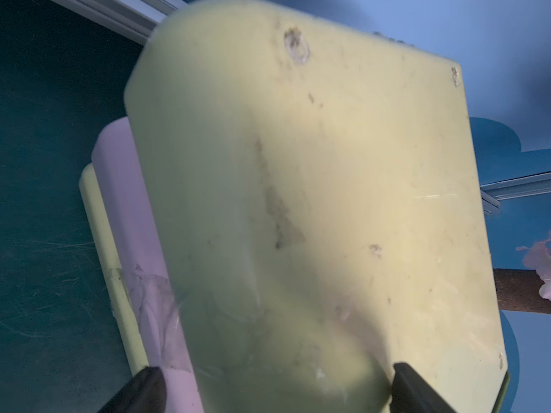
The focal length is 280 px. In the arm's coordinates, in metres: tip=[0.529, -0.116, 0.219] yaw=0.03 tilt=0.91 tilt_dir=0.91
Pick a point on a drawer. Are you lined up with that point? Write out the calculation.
Drawer: pixel (315, 197)
Spot straight below the gripper: (278, 352)
Error right in the image ≈ -0.006 m (as if seen from straight overhead; perspective puts the point's pixel right of the landing spot)
Error up in the image ≈ 0.046 m
Image right, in the arm's axes = (cos(yaw), sin(yaw)) = (cos(0.03), sin(0.03)) = (1.000, 0.030)
Image up, in the arm's axes = (-sin(yaw), cos(yaw)) = (-0.030, 1.000)
Move = error right · image right + error up · image up = -0.006 · (1.000, 0.030) + 0.046 · (-0.030, 1.000) = (-0.007, 0.046) m
Target = tip + move = (0.529, -0.116) + (-0.007, 0.046) = (0.522, -0.070) m
Distance to move = √((-0.007)² + 0.046²) = 0.047 m
Lined up (within 0.02 m)? 0.047 ≥ 0.02, so no
